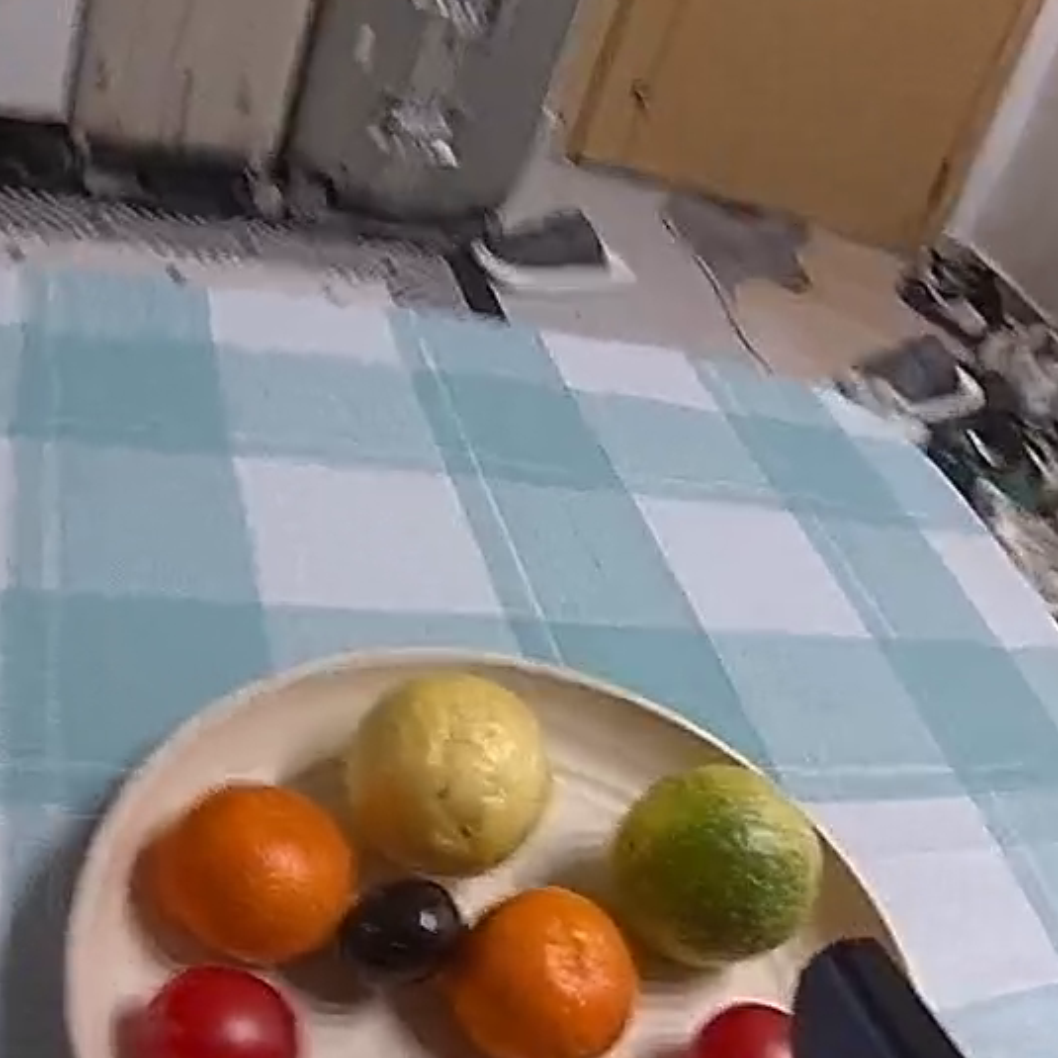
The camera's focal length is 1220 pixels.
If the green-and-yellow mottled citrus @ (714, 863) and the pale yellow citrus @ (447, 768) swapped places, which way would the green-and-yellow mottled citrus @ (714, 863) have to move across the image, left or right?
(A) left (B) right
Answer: A
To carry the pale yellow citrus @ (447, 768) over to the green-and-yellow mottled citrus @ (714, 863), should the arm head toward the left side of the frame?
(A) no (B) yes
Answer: A
